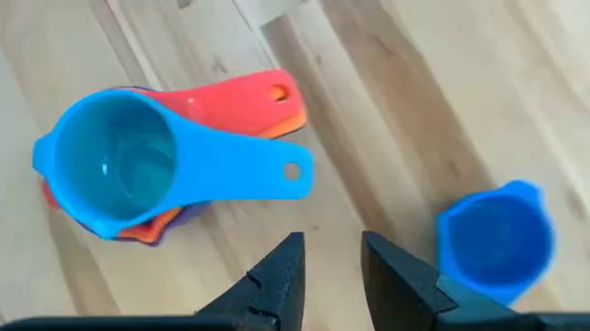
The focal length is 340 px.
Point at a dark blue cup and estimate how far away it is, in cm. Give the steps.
Location: (495, 241)
Edges: (478, 192), (513, 301)
Span in pixels = sqrt((513 - 478)**2 + (301 - 192)**2) = 114 px
Physical span ~ 6.7 cm
Distance from the camera = focal length * physical span / span in pixels = 340 * 6.7 / 114 = 20.0 cm
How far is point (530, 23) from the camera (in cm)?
22.2
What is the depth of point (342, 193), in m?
0.23
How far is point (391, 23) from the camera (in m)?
0.23
